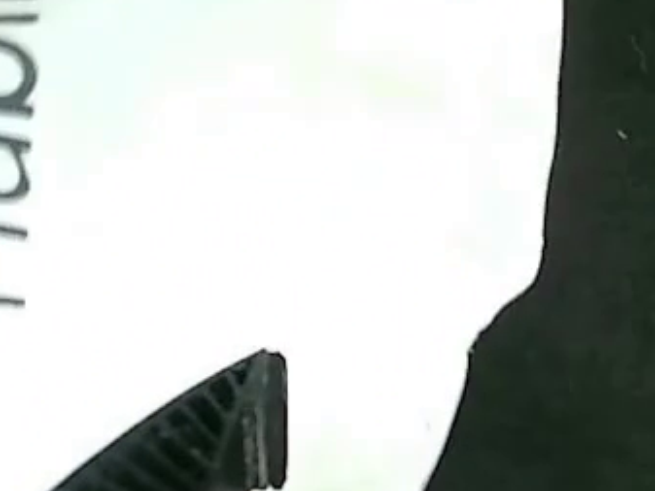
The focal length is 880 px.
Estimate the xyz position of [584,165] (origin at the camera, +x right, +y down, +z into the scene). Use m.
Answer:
(0.049, -0.015, 0.170)

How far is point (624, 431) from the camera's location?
7.39 inches

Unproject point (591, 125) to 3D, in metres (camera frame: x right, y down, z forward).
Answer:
(0.050, -0.023, 0.167)

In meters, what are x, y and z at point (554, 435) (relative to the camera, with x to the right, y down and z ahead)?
(0.048, 0.040, 0.189)

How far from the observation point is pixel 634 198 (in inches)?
6.75

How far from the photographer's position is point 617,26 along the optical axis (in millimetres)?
161

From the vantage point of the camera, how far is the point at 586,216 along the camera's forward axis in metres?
0.17

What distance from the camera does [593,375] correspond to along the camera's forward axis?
7.24 inches

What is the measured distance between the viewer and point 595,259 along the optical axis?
17.6 cm

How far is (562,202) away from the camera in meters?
0.17

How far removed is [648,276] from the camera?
176 millimetres

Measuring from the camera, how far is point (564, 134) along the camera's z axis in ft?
0.55
